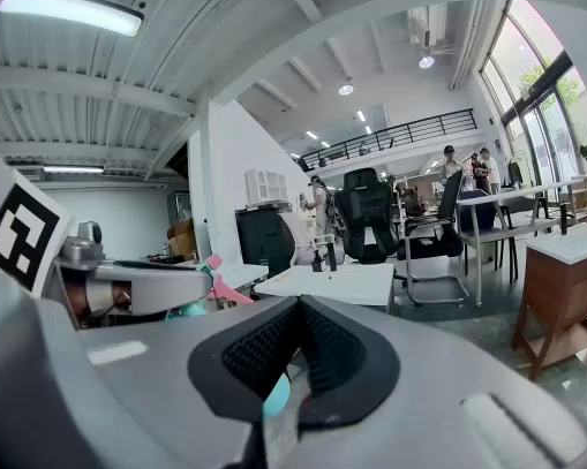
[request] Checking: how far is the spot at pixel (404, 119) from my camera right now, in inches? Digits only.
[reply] 172.9
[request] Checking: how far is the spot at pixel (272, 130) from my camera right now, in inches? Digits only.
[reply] 268.8
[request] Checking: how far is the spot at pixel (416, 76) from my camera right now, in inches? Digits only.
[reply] 137.5
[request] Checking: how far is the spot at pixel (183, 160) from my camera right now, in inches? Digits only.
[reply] 116.1
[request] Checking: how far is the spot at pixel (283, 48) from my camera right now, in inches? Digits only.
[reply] 39.3
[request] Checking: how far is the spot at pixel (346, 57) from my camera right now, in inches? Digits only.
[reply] 134.8
